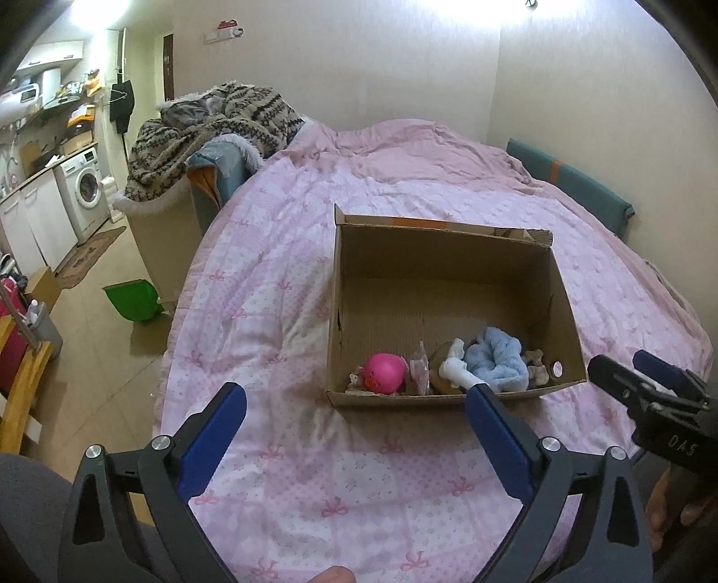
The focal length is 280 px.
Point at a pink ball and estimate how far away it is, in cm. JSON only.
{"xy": [384, 367], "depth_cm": 27.7}
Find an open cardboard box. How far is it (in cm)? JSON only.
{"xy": [449, 269], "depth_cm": 35.7}
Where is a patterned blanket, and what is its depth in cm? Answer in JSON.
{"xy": [216, 130], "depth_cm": 51.5}
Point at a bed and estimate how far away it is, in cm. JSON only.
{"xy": [404, 180], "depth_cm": 94.1}
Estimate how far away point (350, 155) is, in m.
1.195
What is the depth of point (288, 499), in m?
0.208
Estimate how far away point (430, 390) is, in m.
0.297
